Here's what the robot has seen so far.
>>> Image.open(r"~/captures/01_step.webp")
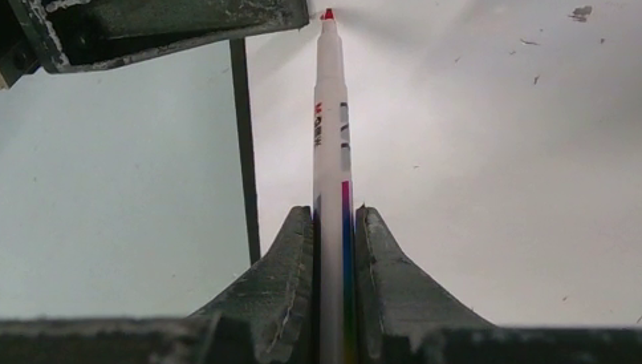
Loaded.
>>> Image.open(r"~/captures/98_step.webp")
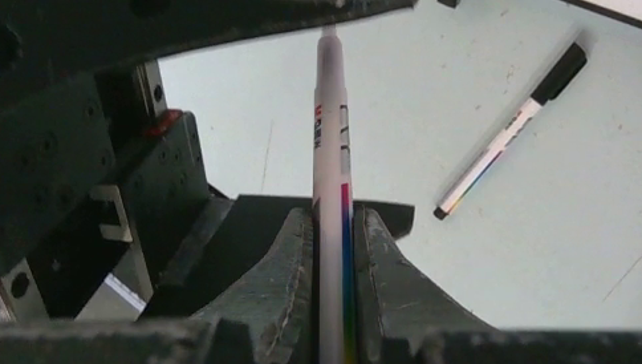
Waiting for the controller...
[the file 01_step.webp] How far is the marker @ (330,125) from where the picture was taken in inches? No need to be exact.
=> 6 inches
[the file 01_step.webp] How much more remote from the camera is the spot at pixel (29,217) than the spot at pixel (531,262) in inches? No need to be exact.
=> 3 inches
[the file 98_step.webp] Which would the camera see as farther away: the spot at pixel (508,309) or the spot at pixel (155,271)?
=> the spot at pixel (508,309)
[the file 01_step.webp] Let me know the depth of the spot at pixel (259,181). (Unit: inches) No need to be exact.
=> 10 inches
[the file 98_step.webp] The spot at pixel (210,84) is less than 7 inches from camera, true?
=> nope
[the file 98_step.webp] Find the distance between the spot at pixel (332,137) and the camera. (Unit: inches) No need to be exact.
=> 6 inches
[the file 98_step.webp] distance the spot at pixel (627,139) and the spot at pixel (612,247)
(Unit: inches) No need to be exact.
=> 3 inches
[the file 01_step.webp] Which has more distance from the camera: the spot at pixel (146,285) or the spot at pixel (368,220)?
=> the spot at pixel (146,285)
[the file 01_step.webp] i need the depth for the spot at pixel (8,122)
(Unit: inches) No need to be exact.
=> 14 inches
